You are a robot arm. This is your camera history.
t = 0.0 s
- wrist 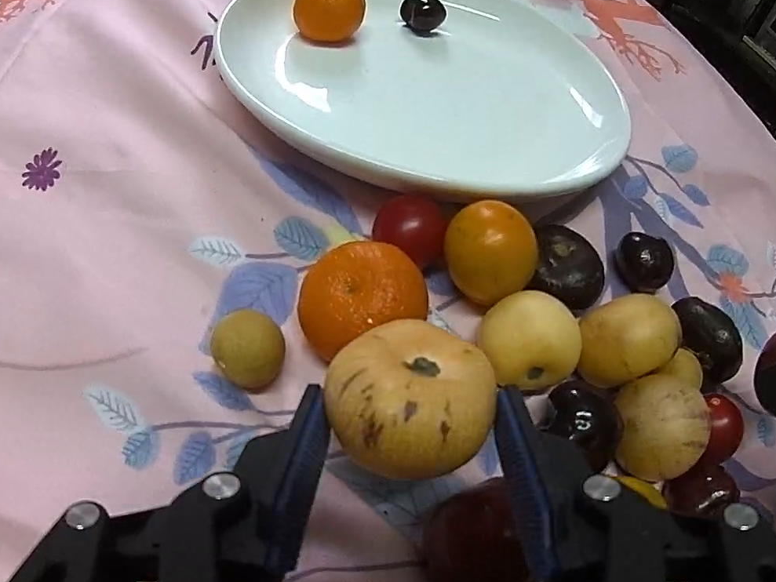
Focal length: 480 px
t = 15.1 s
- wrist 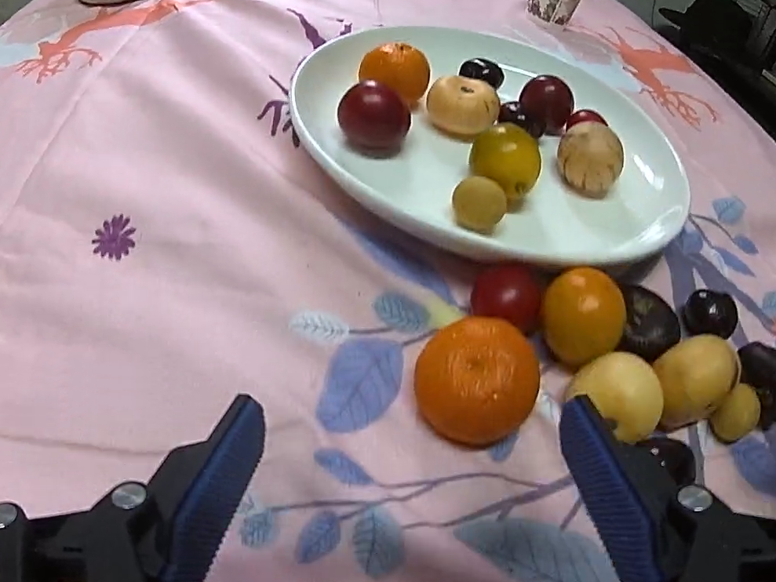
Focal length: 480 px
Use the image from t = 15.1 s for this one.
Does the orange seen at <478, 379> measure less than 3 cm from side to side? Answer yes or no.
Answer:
no
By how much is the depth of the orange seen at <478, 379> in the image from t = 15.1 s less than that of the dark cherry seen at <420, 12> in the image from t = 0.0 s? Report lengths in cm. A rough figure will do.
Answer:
14 cm
